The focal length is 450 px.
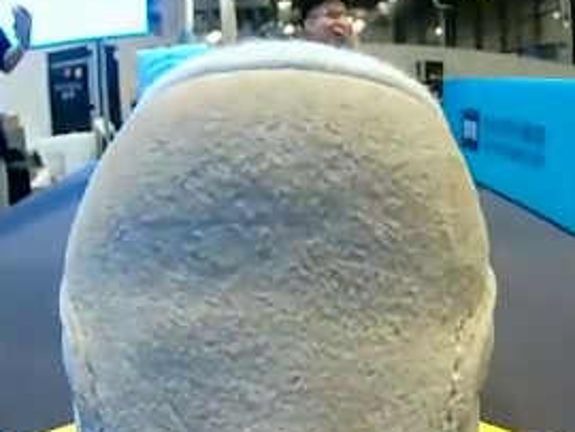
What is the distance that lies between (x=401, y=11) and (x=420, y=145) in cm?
688.2

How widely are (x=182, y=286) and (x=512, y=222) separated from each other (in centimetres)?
40.6

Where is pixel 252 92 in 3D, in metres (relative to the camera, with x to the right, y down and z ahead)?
(-0.005, -0.018, 0.064)

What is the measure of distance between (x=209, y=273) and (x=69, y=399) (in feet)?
0.51

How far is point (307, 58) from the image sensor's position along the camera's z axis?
2.65 inches

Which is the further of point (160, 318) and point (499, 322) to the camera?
point (499, 322)

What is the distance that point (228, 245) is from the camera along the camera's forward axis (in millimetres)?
61

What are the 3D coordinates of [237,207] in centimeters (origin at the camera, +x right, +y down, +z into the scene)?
(-0.7, -0.1, 6.1)

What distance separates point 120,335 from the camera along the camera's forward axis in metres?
0.06

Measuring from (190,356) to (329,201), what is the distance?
0.03 metres

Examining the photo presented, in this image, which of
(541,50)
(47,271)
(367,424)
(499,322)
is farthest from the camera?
(541,50)

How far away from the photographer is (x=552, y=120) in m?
0.38

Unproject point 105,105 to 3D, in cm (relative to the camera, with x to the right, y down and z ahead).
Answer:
(-179.9, -112.8, 411.4)

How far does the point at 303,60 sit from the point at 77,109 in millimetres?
4868

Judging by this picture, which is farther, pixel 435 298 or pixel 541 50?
pixel 541 50

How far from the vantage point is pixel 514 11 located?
546.3 cm

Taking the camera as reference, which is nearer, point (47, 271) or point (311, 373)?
point (311, 373)

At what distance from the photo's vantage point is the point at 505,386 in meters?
0.17

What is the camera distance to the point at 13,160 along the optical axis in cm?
319.9

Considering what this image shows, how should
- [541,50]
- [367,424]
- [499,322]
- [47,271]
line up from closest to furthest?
1. [367,424]
2. [499,322]
3. [47,271]
4. [541,50]

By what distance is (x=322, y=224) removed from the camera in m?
0.06

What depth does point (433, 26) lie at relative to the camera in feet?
19.60

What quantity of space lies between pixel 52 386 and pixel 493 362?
0.21 metres
